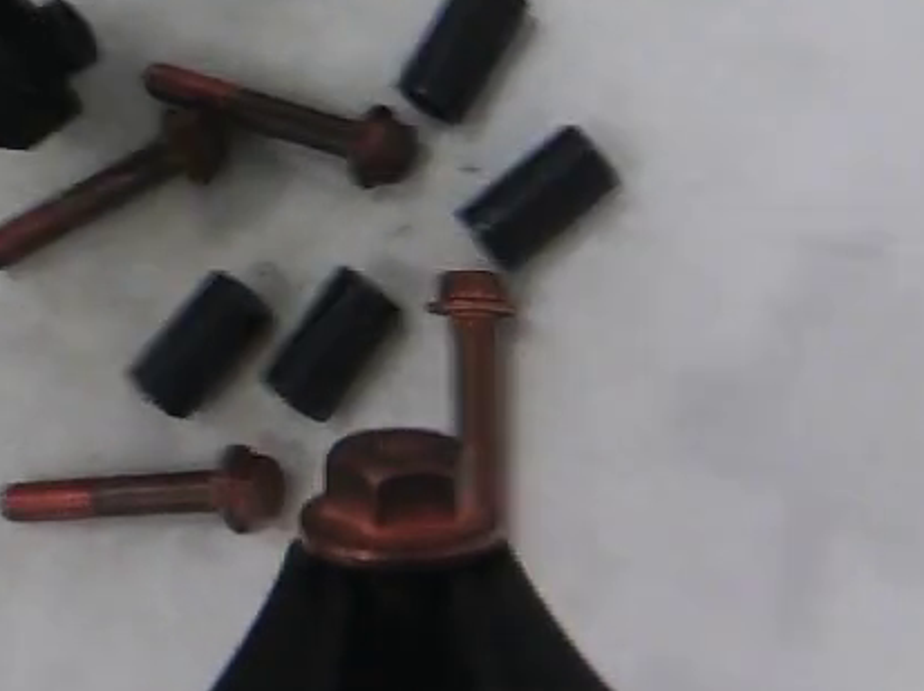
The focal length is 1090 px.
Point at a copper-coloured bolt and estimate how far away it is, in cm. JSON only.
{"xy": [191, 148], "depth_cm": 26.9}
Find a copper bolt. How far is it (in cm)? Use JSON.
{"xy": [475, 300], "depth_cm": 24.8}
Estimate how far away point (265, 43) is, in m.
0.274
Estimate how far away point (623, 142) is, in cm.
24.8
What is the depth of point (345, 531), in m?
0.100
